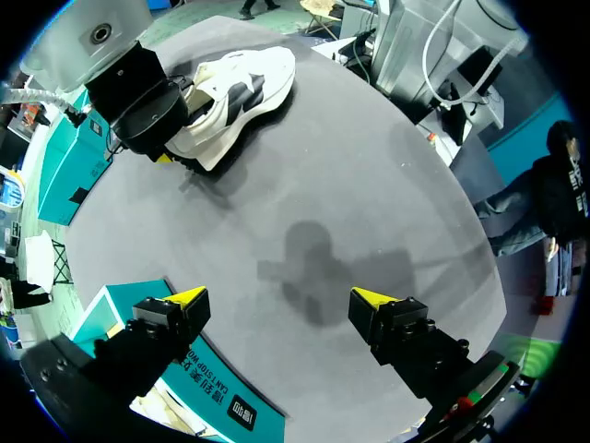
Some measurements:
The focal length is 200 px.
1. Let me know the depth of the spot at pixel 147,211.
12.3 inches
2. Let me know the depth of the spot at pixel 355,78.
14.3 inches
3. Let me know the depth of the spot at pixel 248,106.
10.2 inches
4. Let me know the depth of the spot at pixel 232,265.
11.6 inches
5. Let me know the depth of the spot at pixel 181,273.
11.5 inches
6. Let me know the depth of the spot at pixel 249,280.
11.4 inches
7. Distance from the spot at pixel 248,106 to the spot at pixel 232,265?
9.9 inches
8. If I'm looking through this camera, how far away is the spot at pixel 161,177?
12.8 inches
